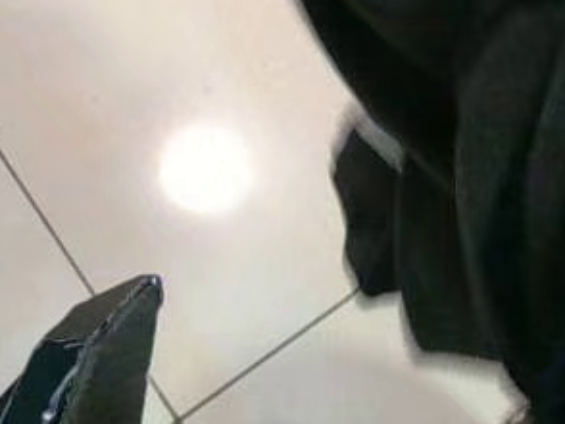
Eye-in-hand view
Of the surface at (x=73, y=277) and the surface at (x=546, y=407), nearest the camera position is the surface at (x=546, y=407).
In camera coordinates, the surface at (x=302, y=334) has a depth of 69.6 cm.
The depth of the surface at (x=50, y=221) is 69.4 cm.
The distance from the camera to the surface at (x=248, y=89) comes out to 74.3 cm.
The distance between the lens and the surface at (x=45, y=405) is 8.0 cm.
The surface at (x=262, y=133) sits 73.4 cm from the camera.
The Euclidean distance from the surface at (x=248, y=89) to the surface at (x=546, y=407) measures 67.0 cm.
